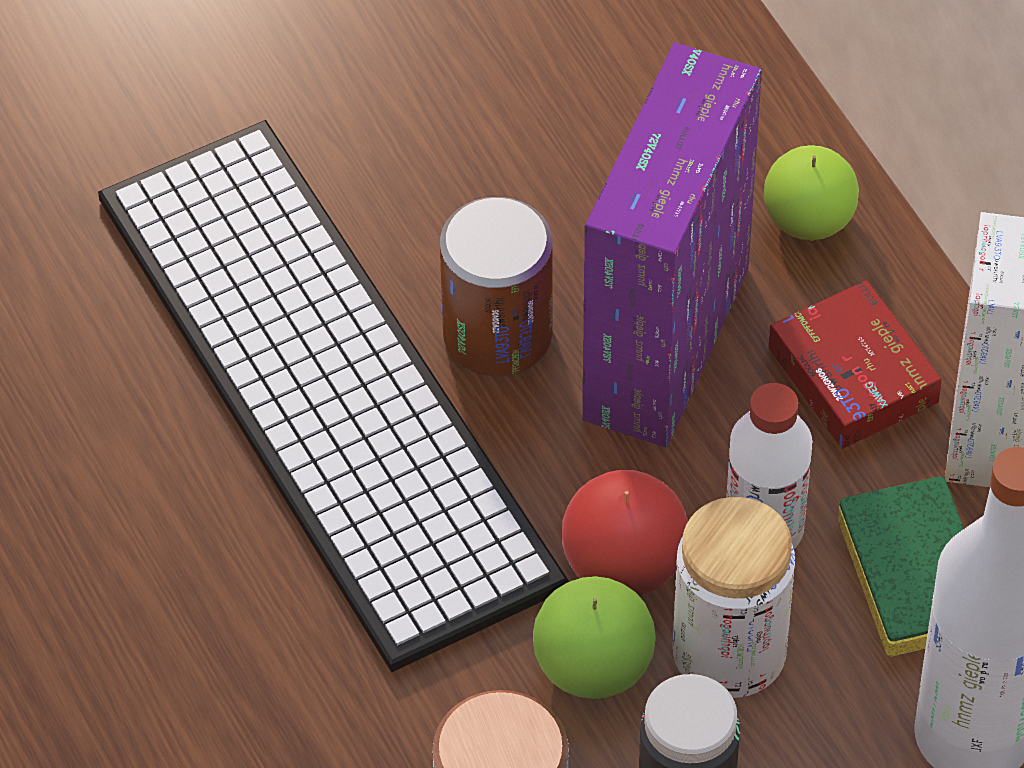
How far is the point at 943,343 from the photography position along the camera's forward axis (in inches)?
110.11

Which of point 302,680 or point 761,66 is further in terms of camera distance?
point 761,66

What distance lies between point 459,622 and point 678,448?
20.4 cm

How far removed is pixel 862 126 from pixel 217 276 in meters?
1.093

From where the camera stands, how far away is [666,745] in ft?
8.096

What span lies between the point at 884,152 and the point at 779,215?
36.96 inches

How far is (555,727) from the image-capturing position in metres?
2.589

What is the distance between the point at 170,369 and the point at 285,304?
8.9 centimetres

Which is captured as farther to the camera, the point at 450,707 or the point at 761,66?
the point at 761,66

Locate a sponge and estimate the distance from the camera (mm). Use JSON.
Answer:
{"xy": [900, 554], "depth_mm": 2671}

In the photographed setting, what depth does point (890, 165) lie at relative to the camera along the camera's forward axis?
3.736 metres

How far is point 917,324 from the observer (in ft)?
9.206

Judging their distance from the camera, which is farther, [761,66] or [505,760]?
[761,66]

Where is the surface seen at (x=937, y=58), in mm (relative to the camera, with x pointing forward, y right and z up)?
(3540, 364, 278)

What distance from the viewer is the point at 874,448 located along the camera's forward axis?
2.749 m

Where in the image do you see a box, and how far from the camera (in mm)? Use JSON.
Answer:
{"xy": [854, 364], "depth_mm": 2752}

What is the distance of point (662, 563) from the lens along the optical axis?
263.8 centimetres

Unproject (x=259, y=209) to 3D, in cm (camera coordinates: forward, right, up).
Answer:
(284.4, -17.3, 12.0)

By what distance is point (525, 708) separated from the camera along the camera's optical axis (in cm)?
259.7
